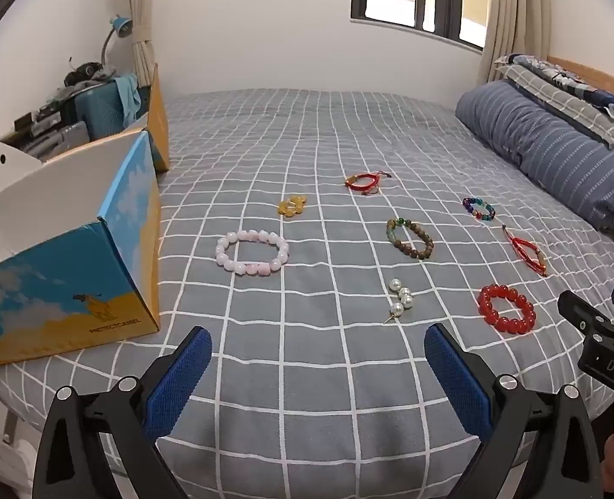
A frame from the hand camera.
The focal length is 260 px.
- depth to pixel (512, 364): 15.8 centimetres
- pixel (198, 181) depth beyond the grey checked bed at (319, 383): 23.8 centimetres
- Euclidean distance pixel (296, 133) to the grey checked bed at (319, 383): 66.7 centimetres
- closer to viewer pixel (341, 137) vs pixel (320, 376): pixel (320, 376)
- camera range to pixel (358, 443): 13.5 centimetres
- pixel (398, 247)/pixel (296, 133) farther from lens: pixel (296, 133)
